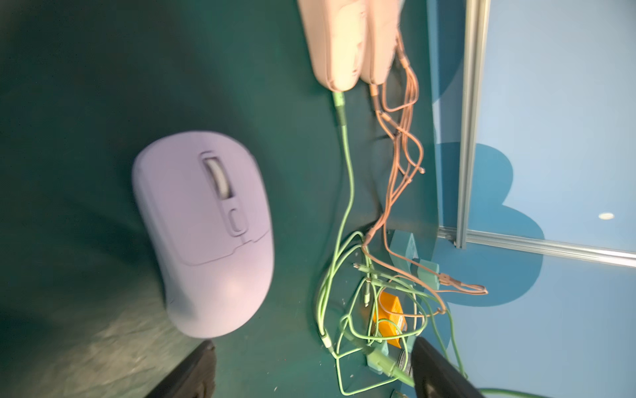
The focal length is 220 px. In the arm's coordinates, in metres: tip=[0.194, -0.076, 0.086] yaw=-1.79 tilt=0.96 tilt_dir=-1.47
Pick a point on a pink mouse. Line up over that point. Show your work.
Pink mouse: at (335, 45)
Where the gripper would land: (250, 304)
Gap right in the picture ≈ 0.086 m
Gap up in the picture ≈ 0.146 m
Picture right, in the arm's axes = (cos(yaw), sin(yaw)) = (cos(-1.79), sin(-1.79)) = (-0.217, -0.976)
Picture up, in the arm's axes = (-sin(yaw), cos(yaw)) = (0.976, -0.217)
Move = gap right × picture right + gap up × picture up = 0.086 × (-0.217, -0.976) + 0.146 × (0.976, -0.217) = (0.124, -0.116) m
Goal = tip + move = (0.194, -0.076) + (0.124, -0.116) = (0.318, -0.192) m
Distance to move = √(0.124² + (-0.116)²) = 0.170 m
Lined up before the move (within 0.02 m)? 0.170 ≥ 0.02, so no
